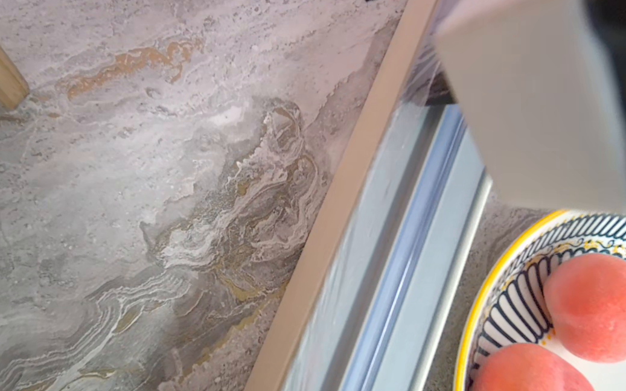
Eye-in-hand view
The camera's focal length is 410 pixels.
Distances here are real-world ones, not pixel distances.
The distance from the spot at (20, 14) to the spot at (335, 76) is 6.3 inches.
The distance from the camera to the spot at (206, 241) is 7.7 inches.
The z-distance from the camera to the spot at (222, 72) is 8.7 inches.
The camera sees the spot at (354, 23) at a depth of 9.8 inches.
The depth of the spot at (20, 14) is 7.8 inches.
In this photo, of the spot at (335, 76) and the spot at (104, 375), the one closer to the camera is the spot at (104, 375).
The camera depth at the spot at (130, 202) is 7.5 inches.
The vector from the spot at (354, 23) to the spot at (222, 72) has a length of 3.3 inches.
